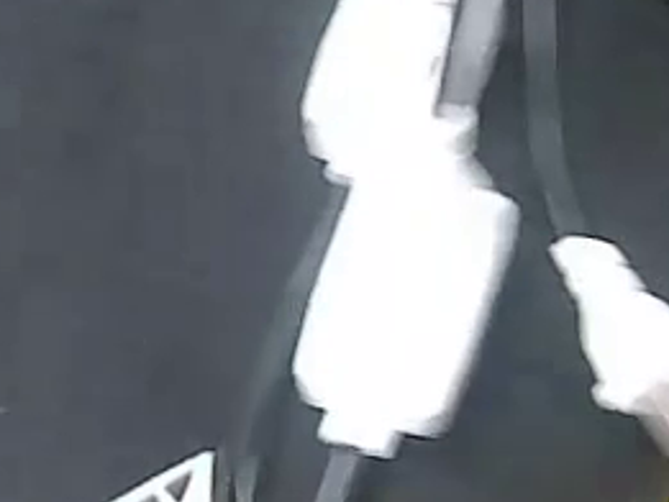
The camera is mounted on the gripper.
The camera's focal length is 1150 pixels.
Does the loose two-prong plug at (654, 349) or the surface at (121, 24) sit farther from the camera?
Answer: the surface at (121, 24)
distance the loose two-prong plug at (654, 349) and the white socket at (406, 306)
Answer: 1.8 inches
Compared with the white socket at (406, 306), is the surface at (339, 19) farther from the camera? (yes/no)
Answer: yes
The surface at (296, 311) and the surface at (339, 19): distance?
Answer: 2.7 inches
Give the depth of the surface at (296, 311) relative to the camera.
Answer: 9.2 inches
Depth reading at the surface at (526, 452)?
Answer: 8.6 inches
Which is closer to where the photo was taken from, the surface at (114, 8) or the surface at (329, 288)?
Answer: the surface at (329, 288)
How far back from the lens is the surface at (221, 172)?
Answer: 9.8 inches
